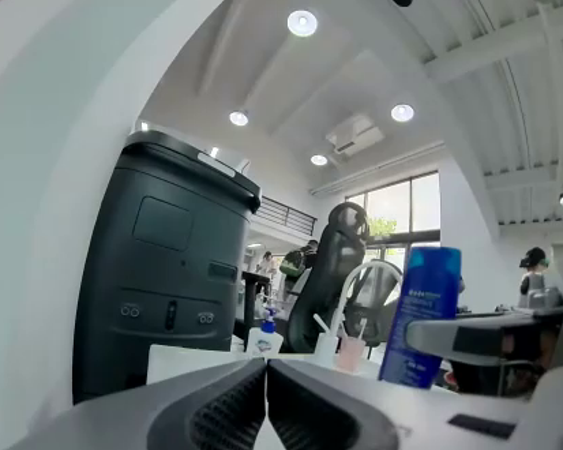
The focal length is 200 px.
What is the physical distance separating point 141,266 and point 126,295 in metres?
0.09

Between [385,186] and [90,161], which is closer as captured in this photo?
[90,161]

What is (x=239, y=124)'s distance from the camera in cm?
551.8

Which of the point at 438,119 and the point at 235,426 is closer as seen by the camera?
the point at 235,426

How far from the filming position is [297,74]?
434.7 cm

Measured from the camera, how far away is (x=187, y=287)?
0.55 meters

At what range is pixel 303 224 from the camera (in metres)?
6.96

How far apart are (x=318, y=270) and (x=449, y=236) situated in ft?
15.42

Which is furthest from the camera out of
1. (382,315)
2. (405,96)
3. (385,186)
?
(385,186)

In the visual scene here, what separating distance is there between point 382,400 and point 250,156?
643.0 centimetres

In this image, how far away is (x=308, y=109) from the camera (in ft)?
16.92

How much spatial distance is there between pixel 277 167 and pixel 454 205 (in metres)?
4.92

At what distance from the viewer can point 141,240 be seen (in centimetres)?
47.4

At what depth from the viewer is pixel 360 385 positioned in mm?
67

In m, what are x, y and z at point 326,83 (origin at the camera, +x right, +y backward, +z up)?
(1.057, -4.410, 3.285)

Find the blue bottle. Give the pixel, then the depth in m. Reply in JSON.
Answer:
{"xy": [421, 315], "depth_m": 0.149}

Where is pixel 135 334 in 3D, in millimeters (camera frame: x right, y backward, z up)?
(-389, -422, -282)

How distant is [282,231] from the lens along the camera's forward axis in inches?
258.14
